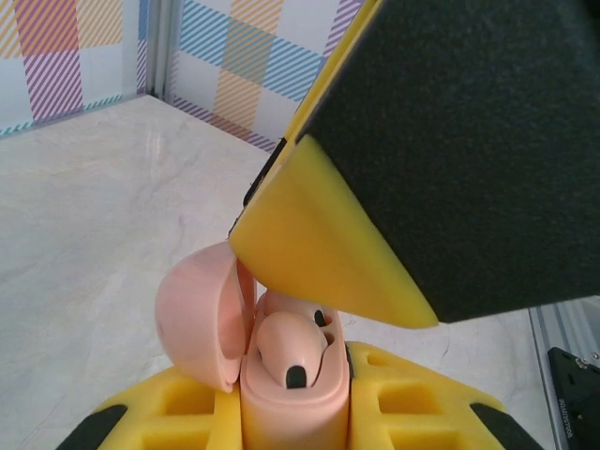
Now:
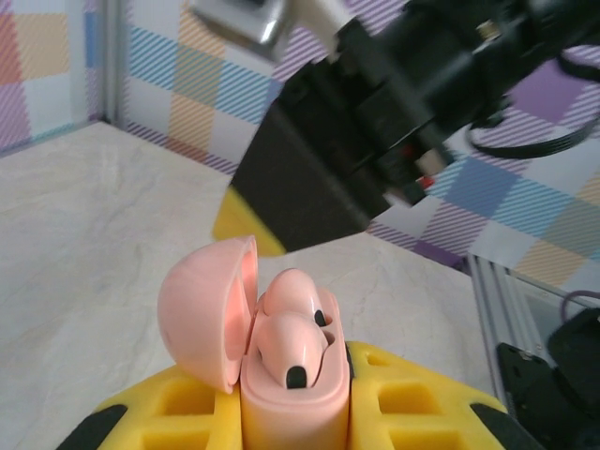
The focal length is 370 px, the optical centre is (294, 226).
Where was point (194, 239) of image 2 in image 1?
[236, 214]
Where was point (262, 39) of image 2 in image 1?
moved
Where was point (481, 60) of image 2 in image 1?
moved
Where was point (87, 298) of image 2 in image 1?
[131, 263]
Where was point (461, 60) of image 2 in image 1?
moved
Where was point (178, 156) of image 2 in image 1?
[223, 132]
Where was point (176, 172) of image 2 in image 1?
[220, 148]
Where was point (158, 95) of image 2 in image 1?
[206, 70]
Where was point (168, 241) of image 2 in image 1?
[211, 214]
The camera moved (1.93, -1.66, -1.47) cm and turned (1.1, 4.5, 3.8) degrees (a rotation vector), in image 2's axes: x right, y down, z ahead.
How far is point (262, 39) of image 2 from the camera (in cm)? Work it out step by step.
Match in image 1: it moved, so can't triangulate
Estimated depth ~ 15.1 cm
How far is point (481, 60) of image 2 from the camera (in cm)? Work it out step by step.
Match in image 1: it moved, so can't triangulate
Estimated depth ~ 13.9 cm
